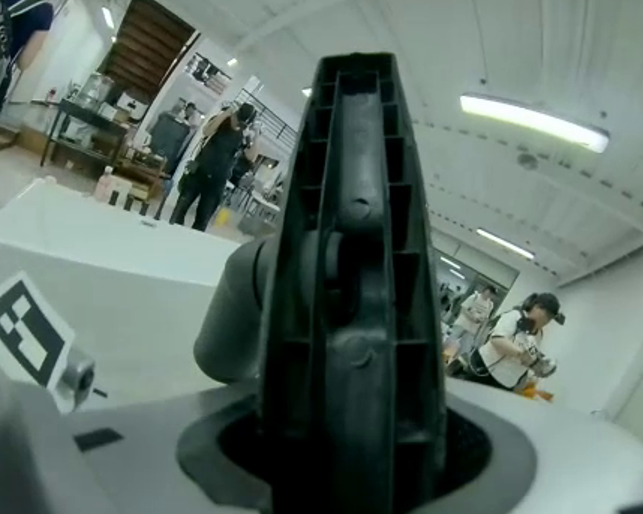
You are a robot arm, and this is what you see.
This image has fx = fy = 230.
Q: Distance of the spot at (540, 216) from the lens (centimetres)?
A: 250.1
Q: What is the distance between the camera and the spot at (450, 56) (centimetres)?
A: 136.7
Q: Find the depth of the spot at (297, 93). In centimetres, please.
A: 375.2
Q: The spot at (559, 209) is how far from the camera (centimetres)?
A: 202.1
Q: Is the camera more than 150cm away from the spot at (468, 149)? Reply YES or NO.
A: YES.
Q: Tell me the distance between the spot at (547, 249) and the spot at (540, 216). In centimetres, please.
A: 79.4
